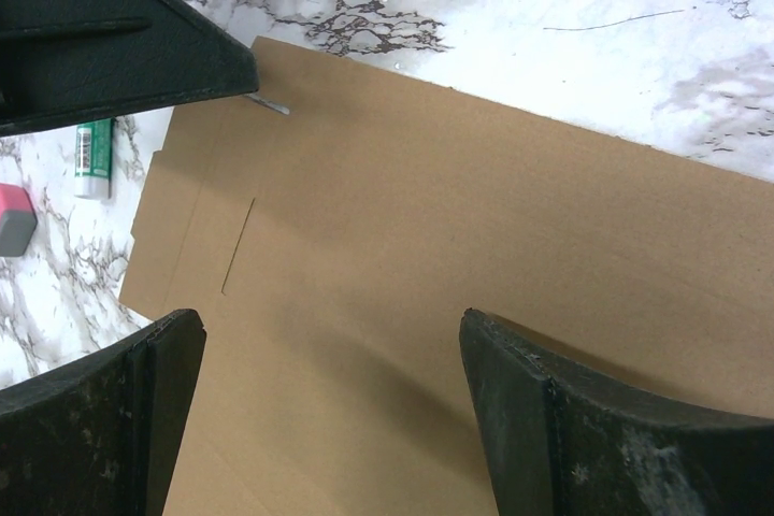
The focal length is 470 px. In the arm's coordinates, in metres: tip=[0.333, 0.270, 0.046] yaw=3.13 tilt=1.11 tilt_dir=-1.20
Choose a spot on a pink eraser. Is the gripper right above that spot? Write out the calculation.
Pink eraser: pixel (9, 210)
Going straight down, the gripper lands at: (382, 318)
Error right in the picture ≈ -0.330 m
Error up in the picture ≈ 0.082 m
Picture right, in the arm's axes = (cos(yaw), sin(yaw)) = (cos(3.13), sin(3.13)) = (-1.000, 0.012)
Picture up, in the arm's axes = (-sin(yaw), cos(yaw)) = (-0.012, -1.000)
Move = error right × picture right + error up × picture up = -0.330 × (-1.000, 0.012) + 0.082 × (-0.012, -1.000) = (0.329, -0.086) m
Target = tip + move = (0.333, 0.270) + (0.329, -0.086) = (0.662, 0.184) m
Length of the move = √(0.329² + (-0.086)²) = 0.340 m
Lined up (within 0.02 m)? 0.340 ≥ 0.02, so no
